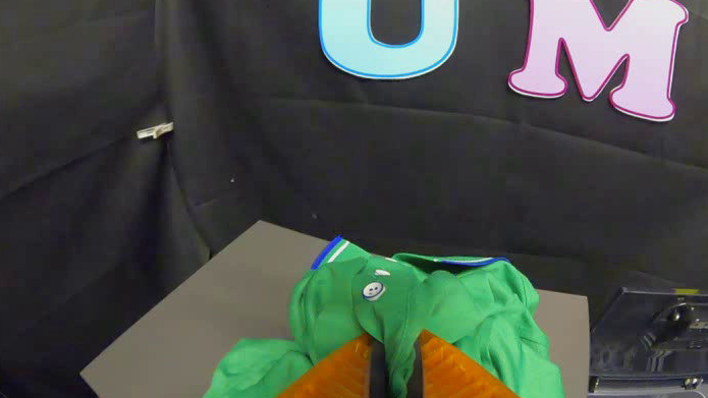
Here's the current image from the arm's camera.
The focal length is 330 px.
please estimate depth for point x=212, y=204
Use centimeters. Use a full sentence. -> Point x=212, y=204 appears at a camera distance of 97.1 centimeters.
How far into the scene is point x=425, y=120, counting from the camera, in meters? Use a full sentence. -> The camera sees point x=425, y=120 at a depth of 0.668 meters.
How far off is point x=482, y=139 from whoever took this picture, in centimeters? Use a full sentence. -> Point x=482, y=139 appears at a camera distance of 65.0 centimeters.
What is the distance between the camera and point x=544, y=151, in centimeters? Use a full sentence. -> The estimated depth of point x=544, y=151 from the camera is 60.9 centimeters.
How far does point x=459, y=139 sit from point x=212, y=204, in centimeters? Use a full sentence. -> The segment joining point x=212, y=204 and point x=459, y=139 has a length of 74.6 centimeters.
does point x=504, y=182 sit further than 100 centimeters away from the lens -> no
